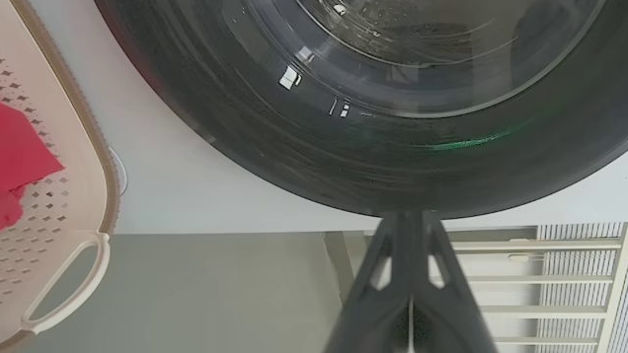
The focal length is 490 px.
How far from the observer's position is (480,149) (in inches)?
15.71

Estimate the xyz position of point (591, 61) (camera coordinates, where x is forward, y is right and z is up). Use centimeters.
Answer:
(33.9, 21.5, 8.9)

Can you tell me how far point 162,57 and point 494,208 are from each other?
0.989 ft

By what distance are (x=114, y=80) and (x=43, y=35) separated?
63 millimetres

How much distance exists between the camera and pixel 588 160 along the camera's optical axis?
14.47 inches

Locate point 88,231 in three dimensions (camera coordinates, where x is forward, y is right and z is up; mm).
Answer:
(495, -206, -50)

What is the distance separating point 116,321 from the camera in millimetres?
721

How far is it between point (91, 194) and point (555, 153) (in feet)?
1.413

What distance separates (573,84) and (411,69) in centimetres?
13.9

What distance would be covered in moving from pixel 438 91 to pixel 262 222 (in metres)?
0.245

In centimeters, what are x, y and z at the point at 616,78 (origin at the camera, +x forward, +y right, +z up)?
(33.5, 23.3, 7.5)

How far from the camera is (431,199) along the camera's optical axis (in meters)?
0.425

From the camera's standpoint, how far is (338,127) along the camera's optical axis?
0.421 m

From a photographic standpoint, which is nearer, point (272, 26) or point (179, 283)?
point (272, 26)

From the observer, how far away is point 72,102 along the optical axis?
0.472 meters

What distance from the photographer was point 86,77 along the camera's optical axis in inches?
18.54

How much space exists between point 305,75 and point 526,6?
19.6 centimetres

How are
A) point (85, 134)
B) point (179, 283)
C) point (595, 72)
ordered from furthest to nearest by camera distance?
point (179, 283), point (85, 134), point (595, 72)

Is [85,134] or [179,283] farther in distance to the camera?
[179,283]

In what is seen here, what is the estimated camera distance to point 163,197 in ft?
1.807

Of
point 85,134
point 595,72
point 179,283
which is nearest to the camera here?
point 595,72

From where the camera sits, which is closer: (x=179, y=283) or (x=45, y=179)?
(x=45, y=179)

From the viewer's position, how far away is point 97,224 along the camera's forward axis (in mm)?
497
